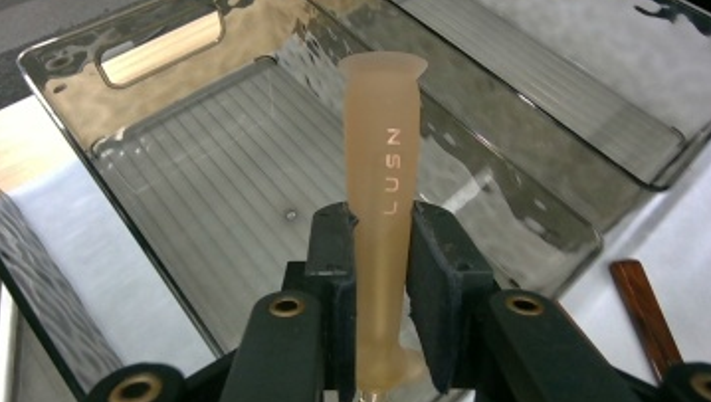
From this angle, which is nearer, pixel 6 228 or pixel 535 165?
pixel 6 228

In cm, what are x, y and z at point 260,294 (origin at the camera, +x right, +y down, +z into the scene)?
(-5.3, 5.2, 23.7)

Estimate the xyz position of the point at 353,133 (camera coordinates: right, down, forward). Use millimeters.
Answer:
(0, -13, 84)

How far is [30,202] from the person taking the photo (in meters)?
0.26

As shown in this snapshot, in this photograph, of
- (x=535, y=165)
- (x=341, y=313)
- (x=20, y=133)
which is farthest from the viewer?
(x=20, y=133)

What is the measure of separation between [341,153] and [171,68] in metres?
0.13

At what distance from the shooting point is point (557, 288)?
18.5 centimetres

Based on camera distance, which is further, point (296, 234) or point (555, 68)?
point (555, 68)

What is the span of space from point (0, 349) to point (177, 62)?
0.641 feet

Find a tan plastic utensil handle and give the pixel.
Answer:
(383, 139)

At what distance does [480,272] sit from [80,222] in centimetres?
25.8

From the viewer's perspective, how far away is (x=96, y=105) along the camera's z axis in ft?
0.88

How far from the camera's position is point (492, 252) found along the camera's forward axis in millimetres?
252

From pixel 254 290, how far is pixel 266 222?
0.04 meters

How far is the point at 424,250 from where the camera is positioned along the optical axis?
0.09 meters

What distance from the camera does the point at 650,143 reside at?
0.32m

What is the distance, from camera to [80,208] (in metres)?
0.26

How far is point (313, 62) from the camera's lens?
29.4 cm
